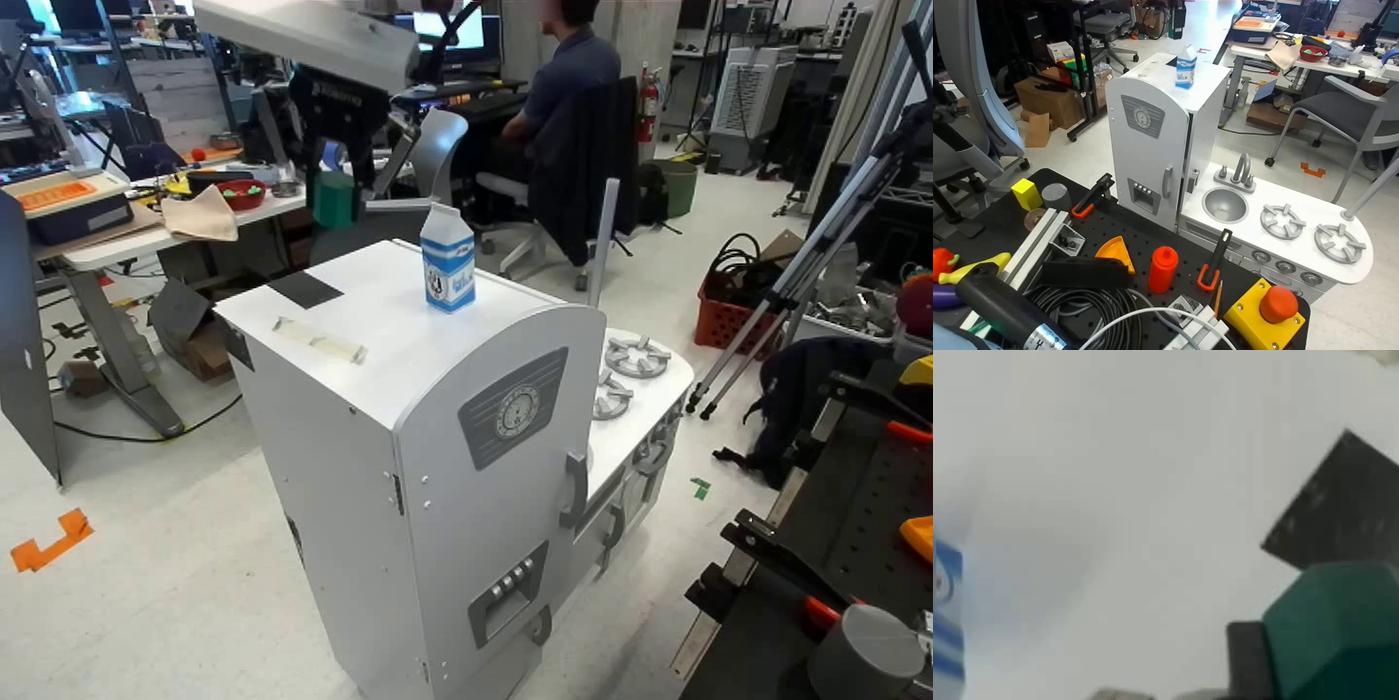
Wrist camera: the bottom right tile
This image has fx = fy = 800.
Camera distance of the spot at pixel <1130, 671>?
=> 27.8cm.
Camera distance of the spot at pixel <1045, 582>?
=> 26.0cm.
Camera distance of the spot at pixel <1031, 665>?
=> 26.9cm.
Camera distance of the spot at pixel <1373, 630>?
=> 13.5cm.
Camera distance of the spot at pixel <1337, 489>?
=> 27.0cm.
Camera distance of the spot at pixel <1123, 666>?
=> 27.7cm.
